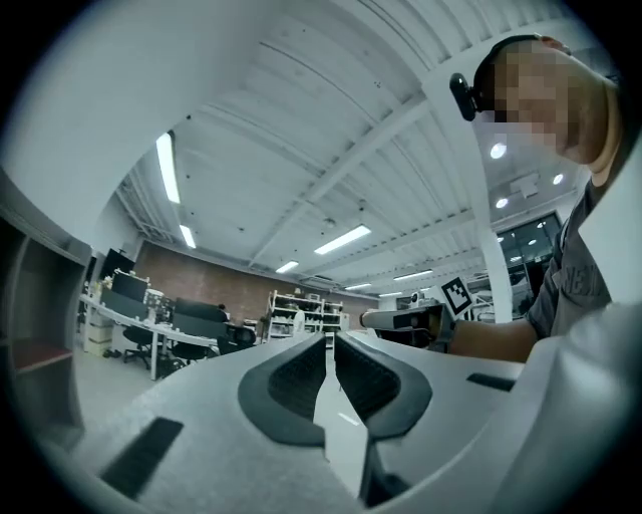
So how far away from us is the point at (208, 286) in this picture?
It's 412.8 centimeters away.
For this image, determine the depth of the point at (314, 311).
The depth is 521.0 centimeters.
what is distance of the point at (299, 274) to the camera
Somewhere near 546.8 centimeters.
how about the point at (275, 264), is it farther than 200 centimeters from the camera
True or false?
true
